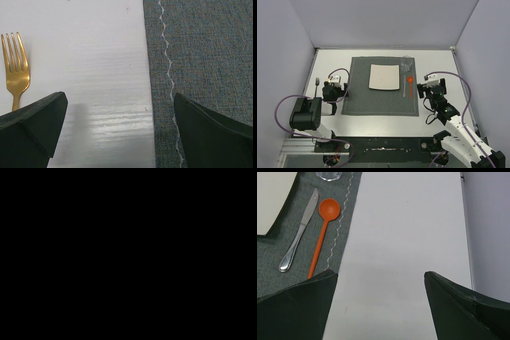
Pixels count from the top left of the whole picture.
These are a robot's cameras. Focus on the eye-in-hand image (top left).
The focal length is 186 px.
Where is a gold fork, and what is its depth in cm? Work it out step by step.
Pixel: (16, 71)
Edges: (5, 72), (29, 70)
Apparent span = sqrt((29 - 5)^2 + (72 - 70)^2) = 24 px
Physical span ≈ 2.4 cm
Distance = focal length * physical span / apparent span = 186 * 2.4 / 24 = 18.6 cm
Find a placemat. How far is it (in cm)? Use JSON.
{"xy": [217, 30], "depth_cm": 20.4}
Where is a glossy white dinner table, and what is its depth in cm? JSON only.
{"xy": [90, 30], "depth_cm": 20.8}
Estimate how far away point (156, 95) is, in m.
0.181
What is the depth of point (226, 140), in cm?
7.3
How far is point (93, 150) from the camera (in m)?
0.166
